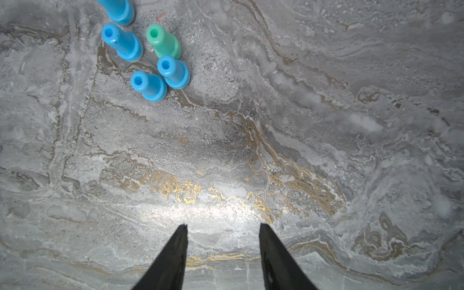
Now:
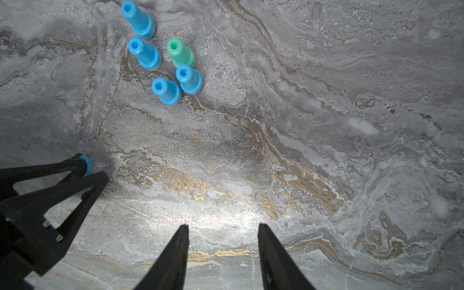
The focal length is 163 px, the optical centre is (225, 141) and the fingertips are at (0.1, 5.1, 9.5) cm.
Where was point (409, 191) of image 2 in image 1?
[411, 191]
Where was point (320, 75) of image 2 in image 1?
[320, 66]
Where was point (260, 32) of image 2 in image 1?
[254, 17]
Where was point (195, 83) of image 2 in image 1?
[181, 77]
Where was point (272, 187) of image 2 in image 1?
[267, 189]
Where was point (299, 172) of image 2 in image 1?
[296, 173]
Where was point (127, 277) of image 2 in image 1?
[117, 283]
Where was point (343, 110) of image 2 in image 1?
[344, 104]
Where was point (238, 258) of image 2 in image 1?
[232, 262]
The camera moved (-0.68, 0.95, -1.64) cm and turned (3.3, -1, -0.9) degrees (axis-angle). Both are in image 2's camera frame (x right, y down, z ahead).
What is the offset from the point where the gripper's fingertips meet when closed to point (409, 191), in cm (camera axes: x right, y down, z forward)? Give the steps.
Same point in image 1: (411, 191)
Lens distortion: small
Corrected for the turn = (411, 191) rotated by (-3.3, 1, 0.9) degrees = (421, 206)
Parallax in y = 206 − 191 = 15 px
Pixels from centre = 206 − 141 = 65 px
Depth = (focal length × move down − pixels from centre × move ahead) / parallax = (163 × 0.95 − 65 × (-1.64)) / 15 = (154.85 − (-106.6)) / 15 = 261.45 / 15 = 17.4 cm
Right of the camera ≈ 19.8 cm
Down from the camera ≈ 5.0 cm
From the fingertips = (right, down, depth) − fingertips = (19.8, 5.0, 17.4) − (0.1, 5.1, 9.5) = (19.7, -0.1, 7.9) cm
Between the fingers? no
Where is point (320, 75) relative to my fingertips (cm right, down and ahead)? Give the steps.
Same point in image 1: (320, 66)
Lens distortion: small
Corrected for the turn = (320, 66) rotated by (-3.3, 1, 0.9) degrees = (323, 78)
Parallax in x = 323 − 320 = 3 px, too small to triangulate
Depth by eye ≈ 18.6 cm
Right of the camera ≈ 10.9 cm
Down from the camera ≈ -7.1 cm
From the fingertips = (right, down, depth) − fingertips = (10.9, -7.1, 18.6) − (0.1, 5.1, 9.5) = (10.8, -12.2, 9.1) cm
Between the fingers? no
